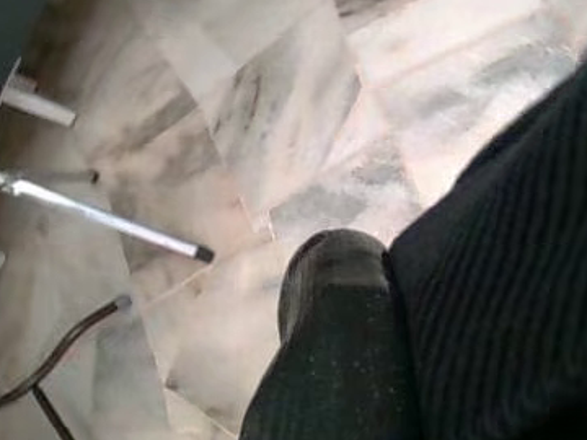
the point at 475,44 depth: 93.0 centimeters
less depth (the point at 366,46 vs the point at 416,383): the point at 416,383
true distance the point at 463,38 to the point at 366,46: 17.4 centimeters
